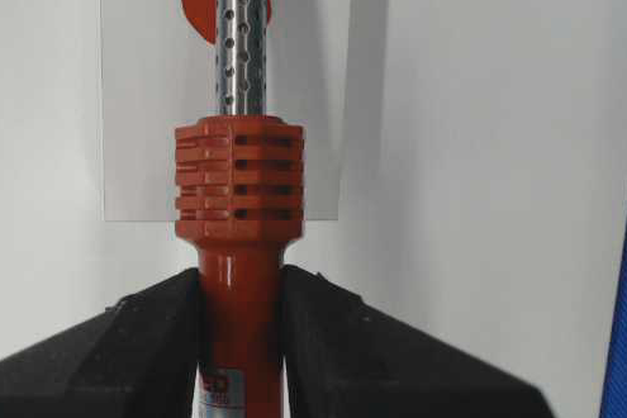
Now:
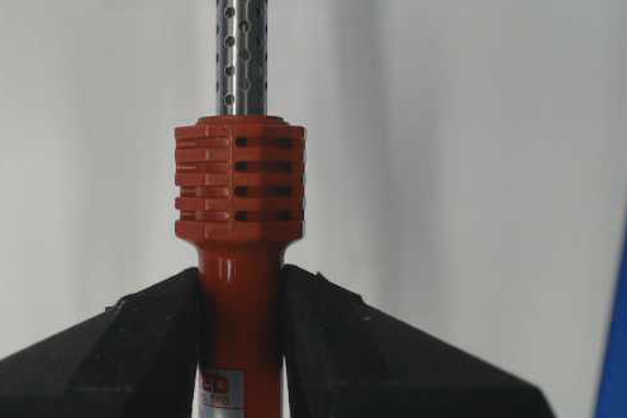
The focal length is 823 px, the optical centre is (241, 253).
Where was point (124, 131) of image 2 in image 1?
hidden
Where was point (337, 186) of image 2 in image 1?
hidden
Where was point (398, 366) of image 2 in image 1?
on the gripper
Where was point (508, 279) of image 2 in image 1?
out of view
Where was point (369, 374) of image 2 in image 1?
on the gripper
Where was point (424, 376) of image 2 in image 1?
on the gripper
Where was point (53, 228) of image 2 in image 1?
out of view
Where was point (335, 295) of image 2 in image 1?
on the gripper
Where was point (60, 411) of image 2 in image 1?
on the gripper
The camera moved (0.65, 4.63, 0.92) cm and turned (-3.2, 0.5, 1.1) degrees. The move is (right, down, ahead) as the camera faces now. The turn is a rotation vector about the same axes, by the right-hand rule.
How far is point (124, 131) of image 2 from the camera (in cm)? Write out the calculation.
Match in image 1: hidden, so can't triangulate
Depth by eye ≈ 21.0 cm
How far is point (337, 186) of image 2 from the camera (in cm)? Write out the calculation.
Match in image 1: hidden, so can't triangulate
Depth by eye ≈ 21.9 cm
